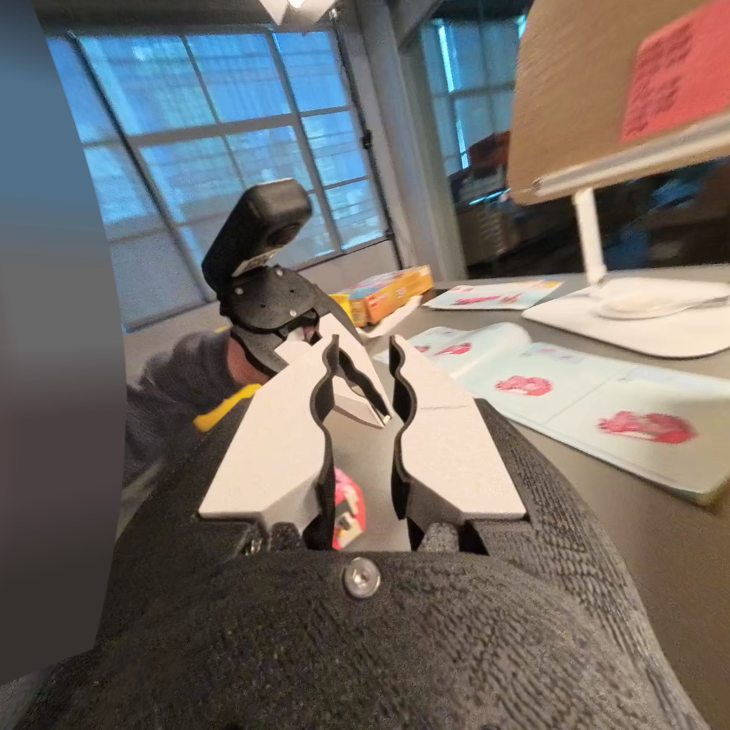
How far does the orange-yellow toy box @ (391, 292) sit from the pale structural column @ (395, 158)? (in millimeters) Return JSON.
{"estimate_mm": 3555}
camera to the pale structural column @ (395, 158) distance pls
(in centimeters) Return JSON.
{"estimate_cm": 348.1}
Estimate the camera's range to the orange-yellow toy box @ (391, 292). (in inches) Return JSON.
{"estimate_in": 27.2}
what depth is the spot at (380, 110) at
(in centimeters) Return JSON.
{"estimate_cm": 334.2}
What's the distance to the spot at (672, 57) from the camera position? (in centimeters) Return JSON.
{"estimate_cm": 26.5}
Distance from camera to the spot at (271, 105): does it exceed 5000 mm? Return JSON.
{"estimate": false}
